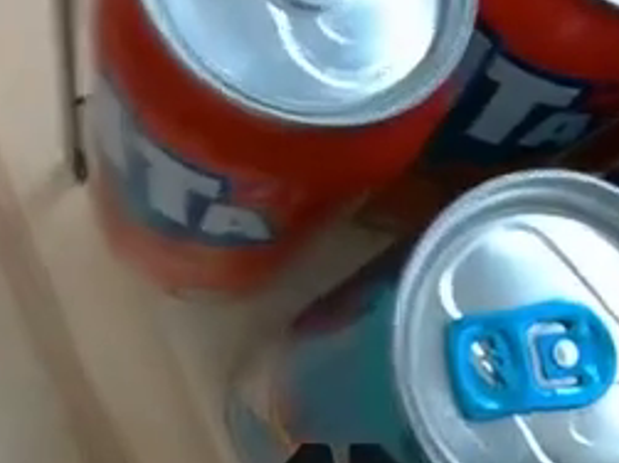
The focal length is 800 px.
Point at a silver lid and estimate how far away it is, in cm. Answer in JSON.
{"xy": [311, 8], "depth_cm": 12.1}
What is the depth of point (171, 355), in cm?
27.6
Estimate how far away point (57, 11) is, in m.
0.284
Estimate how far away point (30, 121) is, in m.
0.276
